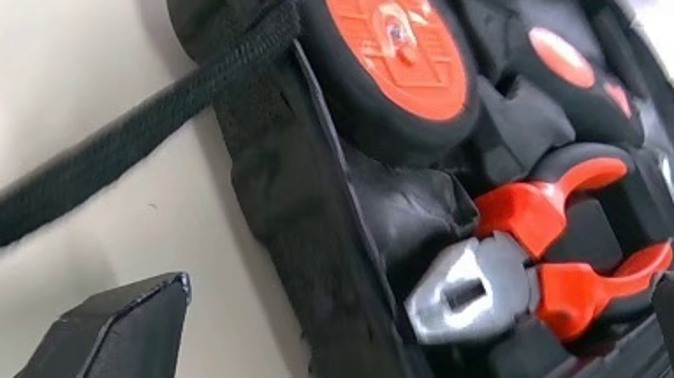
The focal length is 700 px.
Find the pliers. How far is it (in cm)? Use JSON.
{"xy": [490, 278], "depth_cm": 15.6}
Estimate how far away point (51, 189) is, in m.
0.102
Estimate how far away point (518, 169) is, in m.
0.186
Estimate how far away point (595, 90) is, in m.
0.237
